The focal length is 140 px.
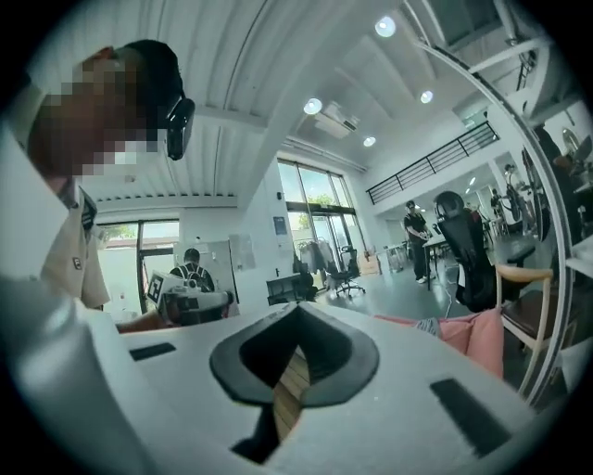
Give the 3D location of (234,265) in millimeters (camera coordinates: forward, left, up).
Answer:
(2255, 1105, -615)

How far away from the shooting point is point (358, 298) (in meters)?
2.75

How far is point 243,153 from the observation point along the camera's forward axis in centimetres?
181.0

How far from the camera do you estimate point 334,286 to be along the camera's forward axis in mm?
3424

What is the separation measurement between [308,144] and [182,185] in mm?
4208

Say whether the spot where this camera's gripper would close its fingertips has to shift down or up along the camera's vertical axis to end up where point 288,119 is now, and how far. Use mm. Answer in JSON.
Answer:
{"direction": "up", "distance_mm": 1177}

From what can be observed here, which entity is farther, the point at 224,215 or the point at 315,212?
the point at 315,212

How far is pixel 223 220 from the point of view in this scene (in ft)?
8.94

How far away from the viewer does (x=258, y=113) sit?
1.26m

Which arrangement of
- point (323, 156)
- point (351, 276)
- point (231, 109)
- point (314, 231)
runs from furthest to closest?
point (323, 156) → point (314, 231) → point (351, 276) → point (231, 109)

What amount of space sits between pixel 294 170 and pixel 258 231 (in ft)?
9.55

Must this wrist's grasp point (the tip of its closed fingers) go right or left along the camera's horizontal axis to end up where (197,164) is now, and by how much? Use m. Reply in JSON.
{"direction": "left", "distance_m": 1.502}

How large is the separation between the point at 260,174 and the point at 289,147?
3210 millimetres

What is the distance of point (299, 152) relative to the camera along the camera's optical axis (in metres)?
4.69

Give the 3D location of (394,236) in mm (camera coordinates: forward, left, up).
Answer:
(6110, -4710, -291)

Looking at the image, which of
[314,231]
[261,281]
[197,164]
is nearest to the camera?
[197,164]

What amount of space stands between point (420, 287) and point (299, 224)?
133.29 inches

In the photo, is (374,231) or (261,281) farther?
(374,231)

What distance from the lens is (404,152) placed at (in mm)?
4714

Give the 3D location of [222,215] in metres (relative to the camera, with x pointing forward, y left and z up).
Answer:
(2.744, 1.610, 0.309)

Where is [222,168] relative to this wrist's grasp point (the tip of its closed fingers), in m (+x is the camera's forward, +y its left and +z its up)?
(1.869, 1.210, 1.045)

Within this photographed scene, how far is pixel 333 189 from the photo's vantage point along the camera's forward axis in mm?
5751

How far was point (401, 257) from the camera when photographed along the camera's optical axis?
4.39 metres

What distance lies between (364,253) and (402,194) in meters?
3.27

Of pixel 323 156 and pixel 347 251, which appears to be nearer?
pixel 347 251

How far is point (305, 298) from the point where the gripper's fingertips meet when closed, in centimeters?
324.6

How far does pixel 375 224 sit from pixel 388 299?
14.982 ft
